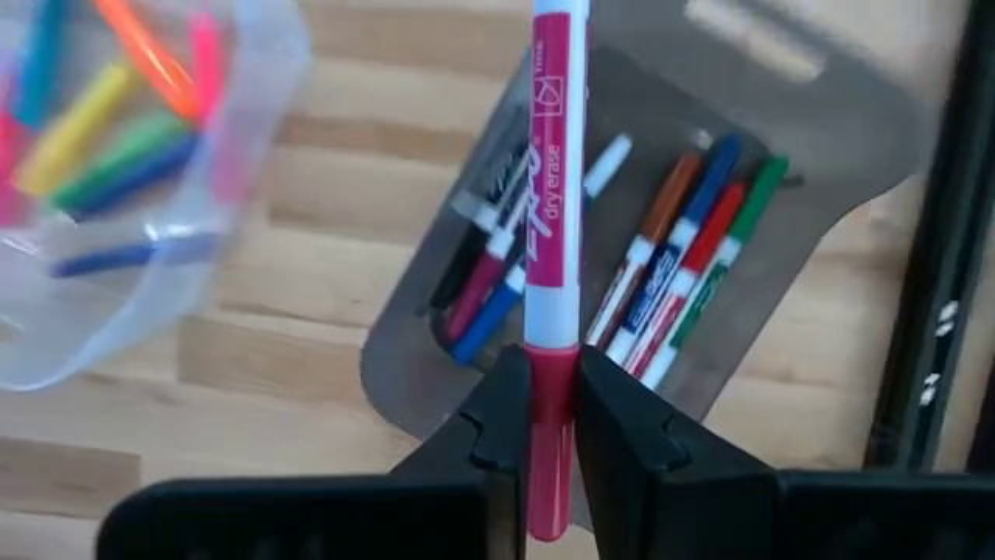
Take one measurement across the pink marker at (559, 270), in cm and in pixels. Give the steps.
Actual size ≈ 1.1 cm
Edges: (526, 269), (579, 271)
Apparent size = √((579 − 526)² + (271 − 269)²) = 53 px
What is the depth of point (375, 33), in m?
0.247
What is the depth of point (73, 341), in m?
0.270
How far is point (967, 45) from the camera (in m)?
0.237
